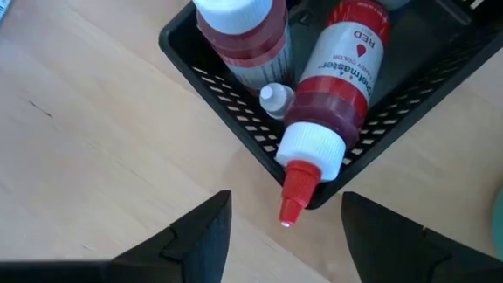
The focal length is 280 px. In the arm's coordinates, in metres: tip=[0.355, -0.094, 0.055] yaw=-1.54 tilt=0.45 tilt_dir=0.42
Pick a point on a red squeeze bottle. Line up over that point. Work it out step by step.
Red squeeze bottle: pixel (327, 110)
Where the gripper would land: (291, 202)
Gap right in the picture ≈ 0.015 m
Gap up in the picture ≈ 0.039 m
Picture right, in the arm's axes = (cos(yaw), sin(yaw)) = (cos(-1.54), sin(-1.54)) = (0.031, -1.000)
Picture up, in the arm's axes = (-sin(yaw), cos(yaw)) = (1.000, 0.031)
Move = gap right × picture right + gap up × picture up = 0.015 × (0.031, -1.000) + 0.039 × (1.000, 0.031) = (0.039, -0.014) m
Goal = tip + move = (0.355, -0.094) + (0.039, -0.014) = (0.394, -0.108) m
Distance to move = √(0.039² + (-0.014)²) = 0.041 m
Lined up before the move (within 0.02 m)? 0.041 ≥ 0.02, so no
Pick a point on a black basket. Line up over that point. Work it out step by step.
Black basket: pixel (448, 36)
Where the gripper would land: (291, 202)
Gap right in the picture ≈ 0.088 m
Gap up in the picture ≈ 0.092 m
Picture right, in the arm's axes = (cos(yaw), sin(yaw)) = (cos(-1.54), sin(-1.54)) = (0.031, -1.000)
Picture up, in the arm's axes = (-sin(yaw), cos(yaw)) = (1.000, 0.031)
Move = gap right × picture right + gap up × picture up = 0.088 × (0.031, -1.000) + 0.092 × (1.000, 0.031) = (0.095, -0.085) m
Goal = tip + move = (0.355, -0.094) + (0.095, -0.085) = (0.450, -0.179) m
Distance to move = √(0.095² + (-0.085)²) = 0.127 m
Lined up before the move (within 0.02 m)? 0.127 ≥ 0.02, so no
